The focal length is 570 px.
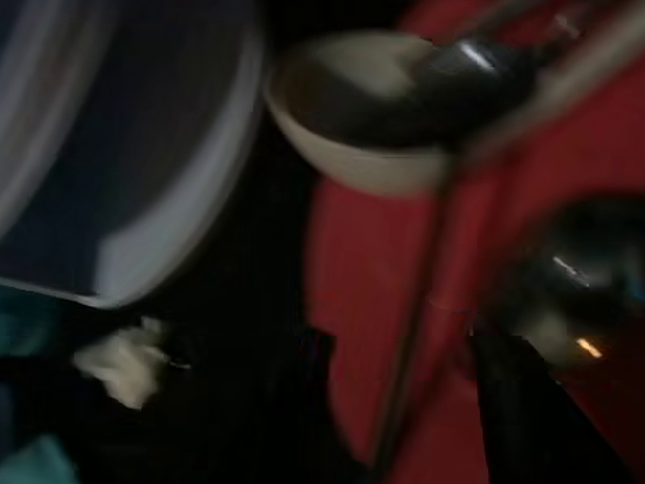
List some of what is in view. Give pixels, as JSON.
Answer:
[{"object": "spoons", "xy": [448, 73]}]

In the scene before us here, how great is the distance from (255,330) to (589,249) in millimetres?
149

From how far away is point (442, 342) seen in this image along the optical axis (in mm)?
168

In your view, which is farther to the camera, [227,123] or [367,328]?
[227,123]

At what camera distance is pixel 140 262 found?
0.314 metres

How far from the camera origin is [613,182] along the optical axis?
0.495 ft

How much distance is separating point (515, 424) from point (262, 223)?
0.201m

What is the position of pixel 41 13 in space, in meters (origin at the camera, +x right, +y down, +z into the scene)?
(-0.104, -0.085, 0.220)

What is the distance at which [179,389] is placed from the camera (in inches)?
10.76

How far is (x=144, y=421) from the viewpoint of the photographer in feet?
0.933

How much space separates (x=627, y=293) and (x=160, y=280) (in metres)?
0.235

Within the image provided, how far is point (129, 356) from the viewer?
297mm

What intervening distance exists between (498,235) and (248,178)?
15.1 cm

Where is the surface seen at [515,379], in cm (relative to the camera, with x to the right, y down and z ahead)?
(2.9, 2.1, 8.5)

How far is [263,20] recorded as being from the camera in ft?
0.964

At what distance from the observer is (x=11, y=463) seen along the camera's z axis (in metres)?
0.344

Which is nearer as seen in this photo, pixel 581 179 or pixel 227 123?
pixel 581 179

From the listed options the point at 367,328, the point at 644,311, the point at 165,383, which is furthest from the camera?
the point at 165,383
